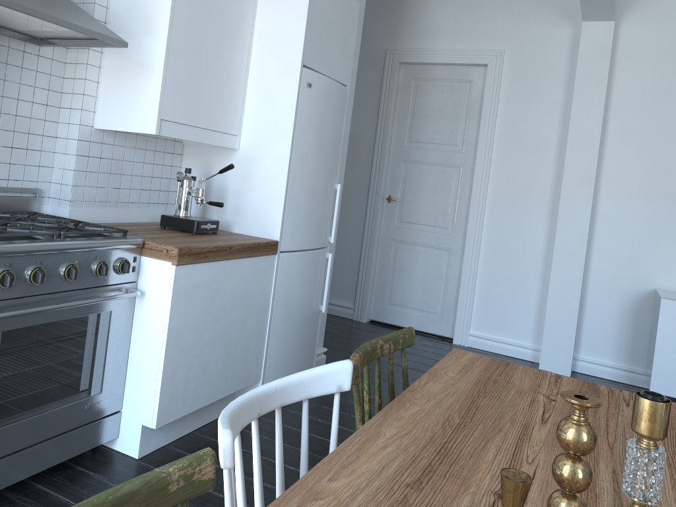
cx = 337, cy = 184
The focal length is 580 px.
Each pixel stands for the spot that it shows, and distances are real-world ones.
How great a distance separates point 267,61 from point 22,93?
119cm

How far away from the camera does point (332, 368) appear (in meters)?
1.23

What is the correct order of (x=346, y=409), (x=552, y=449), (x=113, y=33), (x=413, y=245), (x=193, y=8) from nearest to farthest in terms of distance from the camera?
(x=552, y=449) < (x=113, y=33) < (x=193, y=8) < (x=346, y=409) < (x=413, y=245)

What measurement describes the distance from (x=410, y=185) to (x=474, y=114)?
0.82 m

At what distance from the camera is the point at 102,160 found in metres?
2.82

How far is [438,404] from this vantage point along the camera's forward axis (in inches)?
55.5

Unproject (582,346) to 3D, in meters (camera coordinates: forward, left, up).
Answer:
(4.46, -1.88, -1.24)

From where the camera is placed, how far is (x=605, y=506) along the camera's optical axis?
1.03m

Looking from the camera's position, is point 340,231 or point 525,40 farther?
point 340,231

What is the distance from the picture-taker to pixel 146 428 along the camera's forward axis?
2391 mm

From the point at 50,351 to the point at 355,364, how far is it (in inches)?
52.4

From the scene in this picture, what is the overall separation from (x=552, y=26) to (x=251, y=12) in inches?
106

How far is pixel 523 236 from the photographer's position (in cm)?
468

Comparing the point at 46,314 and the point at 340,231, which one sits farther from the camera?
the point at 340,231

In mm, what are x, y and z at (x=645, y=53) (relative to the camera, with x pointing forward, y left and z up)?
(4377, -2314, 982)

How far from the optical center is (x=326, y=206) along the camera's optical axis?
11.4 ft

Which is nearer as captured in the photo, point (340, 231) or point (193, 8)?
point (193, 8)

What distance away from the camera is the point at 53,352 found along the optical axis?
2.08 m

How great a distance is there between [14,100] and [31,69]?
0.16 m

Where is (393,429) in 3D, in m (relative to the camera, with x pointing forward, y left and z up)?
(1.23, -0.12, -0.52)

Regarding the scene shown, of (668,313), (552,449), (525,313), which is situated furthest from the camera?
(525,313)

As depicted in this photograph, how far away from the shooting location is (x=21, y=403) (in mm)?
1985

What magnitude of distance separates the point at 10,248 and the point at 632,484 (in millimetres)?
1834
